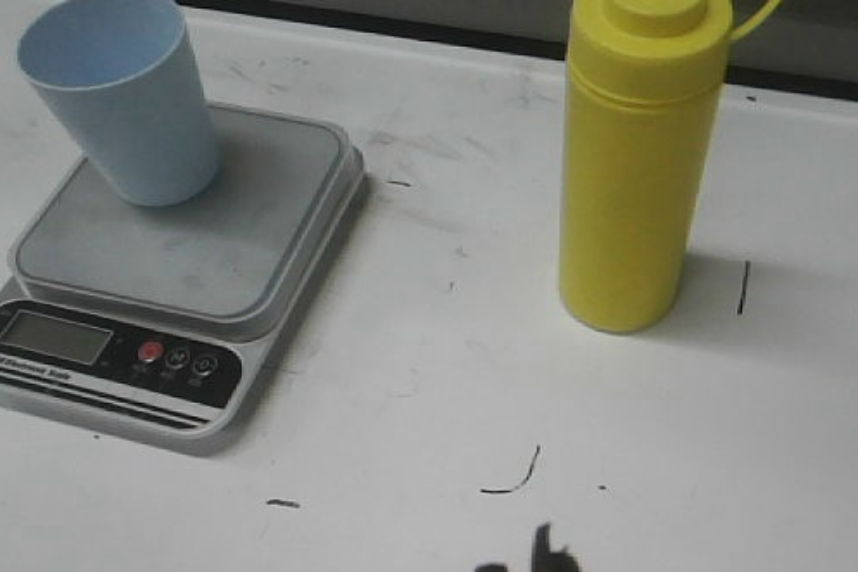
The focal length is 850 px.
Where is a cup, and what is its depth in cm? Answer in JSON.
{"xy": [109, 64], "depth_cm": 42.4}
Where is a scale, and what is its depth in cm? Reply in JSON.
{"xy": [135, 324], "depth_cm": 42.7}
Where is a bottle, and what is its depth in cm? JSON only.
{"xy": [646, 59], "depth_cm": 30.8}
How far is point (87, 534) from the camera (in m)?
0.39
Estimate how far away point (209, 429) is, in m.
0.39
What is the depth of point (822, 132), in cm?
52.2
